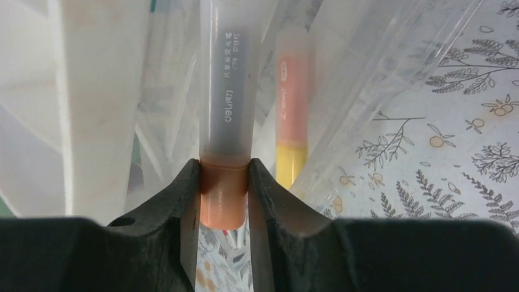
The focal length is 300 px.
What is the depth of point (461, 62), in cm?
19.3
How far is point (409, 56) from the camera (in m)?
0.218
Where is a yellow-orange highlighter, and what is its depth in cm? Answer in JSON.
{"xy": [290, 90], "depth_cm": 19.8}
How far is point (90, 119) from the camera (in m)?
0.121
